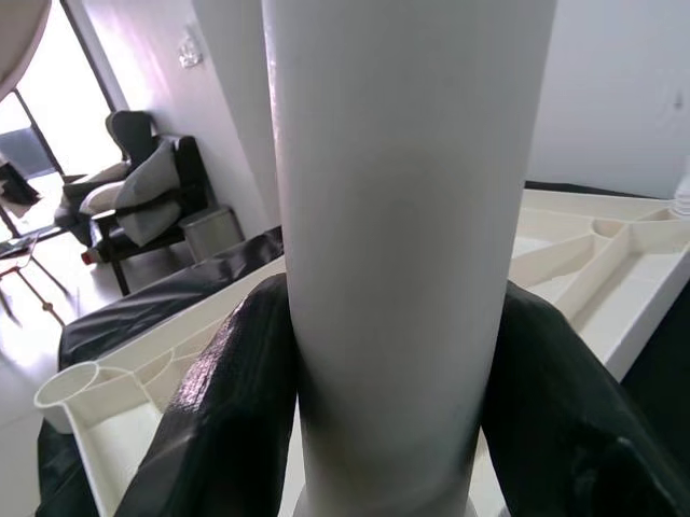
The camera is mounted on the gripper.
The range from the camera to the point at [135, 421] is 12.1 in.
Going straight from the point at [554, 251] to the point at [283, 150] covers 14.3 in.
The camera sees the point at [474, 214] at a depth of 2.3 in.
